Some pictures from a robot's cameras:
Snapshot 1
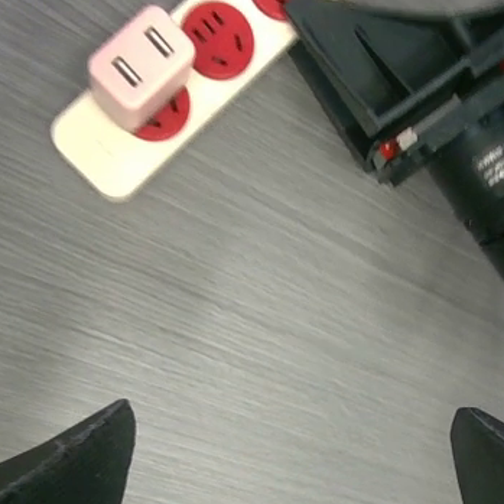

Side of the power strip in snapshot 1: left.
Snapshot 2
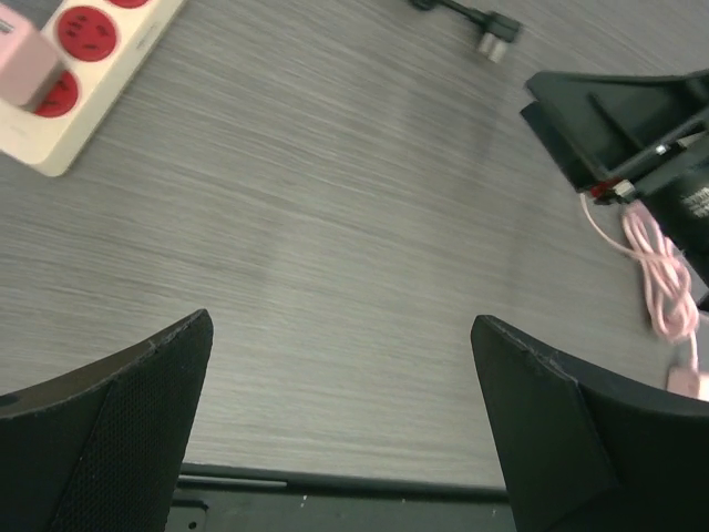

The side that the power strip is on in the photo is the left.
